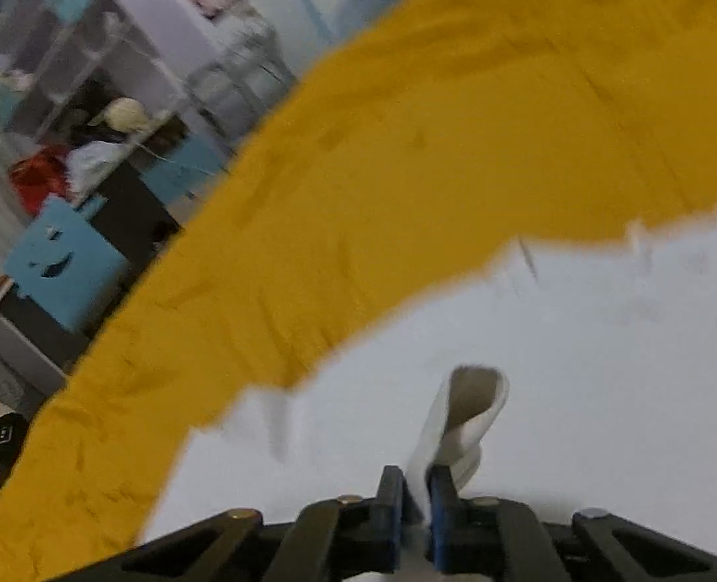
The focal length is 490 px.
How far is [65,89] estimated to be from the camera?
2.033m

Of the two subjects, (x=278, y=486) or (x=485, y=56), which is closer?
(x=278, y=486)

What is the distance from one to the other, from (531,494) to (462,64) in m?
0.817

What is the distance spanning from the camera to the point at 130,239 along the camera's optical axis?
7.141 feet

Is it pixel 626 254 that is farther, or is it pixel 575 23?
pixel 575 23

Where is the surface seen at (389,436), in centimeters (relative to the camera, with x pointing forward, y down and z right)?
(28.7, 8.6, 1.8)

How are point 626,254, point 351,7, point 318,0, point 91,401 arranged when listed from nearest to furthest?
point 626,254, point 91,401, point 351,7, point 318,0

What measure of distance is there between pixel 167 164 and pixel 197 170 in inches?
6.00

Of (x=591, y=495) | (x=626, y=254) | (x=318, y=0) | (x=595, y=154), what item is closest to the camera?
(x=591, y=495)

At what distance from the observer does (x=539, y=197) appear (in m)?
0.394

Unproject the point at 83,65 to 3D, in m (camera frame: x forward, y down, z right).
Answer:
(1.910, -1.097, -1.303)

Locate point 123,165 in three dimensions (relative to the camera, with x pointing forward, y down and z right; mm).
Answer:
(2054, -602, -1081)

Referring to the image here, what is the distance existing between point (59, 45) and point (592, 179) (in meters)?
2.394

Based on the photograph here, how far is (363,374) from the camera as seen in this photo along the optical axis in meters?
0.342

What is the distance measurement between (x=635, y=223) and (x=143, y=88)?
2205 mm

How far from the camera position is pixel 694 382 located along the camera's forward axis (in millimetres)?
200

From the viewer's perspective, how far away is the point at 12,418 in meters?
1.578

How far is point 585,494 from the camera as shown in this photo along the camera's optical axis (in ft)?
0.630

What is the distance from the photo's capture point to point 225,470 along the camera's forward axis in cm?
34.5

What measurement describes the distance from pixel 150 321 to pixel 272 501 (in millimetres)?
452

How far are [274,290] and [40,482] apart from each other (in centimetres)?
40.5

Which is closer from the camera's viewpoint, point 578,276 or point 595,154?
point 578,276

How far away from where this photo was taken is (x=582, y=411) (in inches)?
8.91
